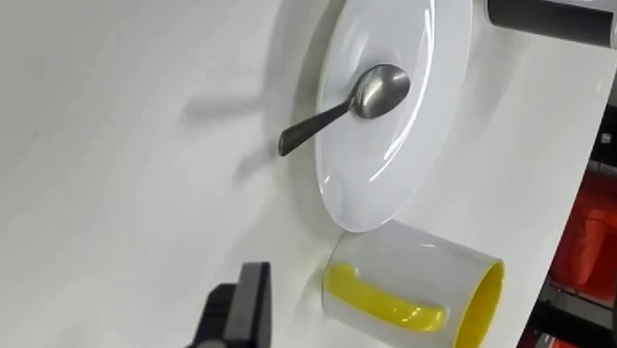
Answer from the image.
Need depth of pixel x=472, y=122 from the camera. -> 0.57 m
Need depth of pixel x=79, y=65 from the camera. -> 0.22 m
Need depth of pixel x=344, y=346 from the camera. -> 0.48 m
Need depth of pixel x=467, y=76 from the camera. -> 0.52 m
Need depth of pixel x=321, y=197 from the camera. -> 0.38 m
Need depth of pixel x=143, y=255 from the camera. -> 0.27 m
